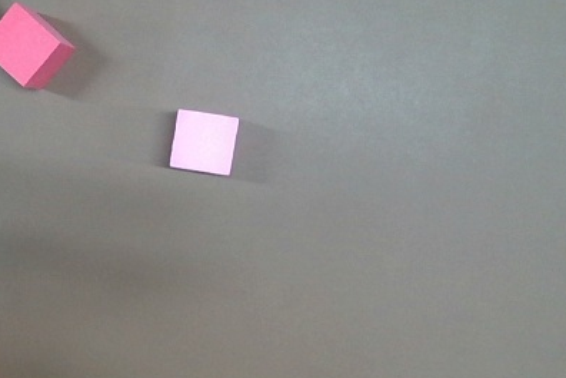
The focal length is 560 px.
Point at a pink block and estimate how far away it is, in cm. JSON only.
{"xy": [25, 46], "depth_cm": 54.7}
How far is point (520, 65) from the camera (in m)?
0.582
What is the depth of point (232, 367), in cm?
66.3
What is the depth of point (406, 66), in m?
0.590
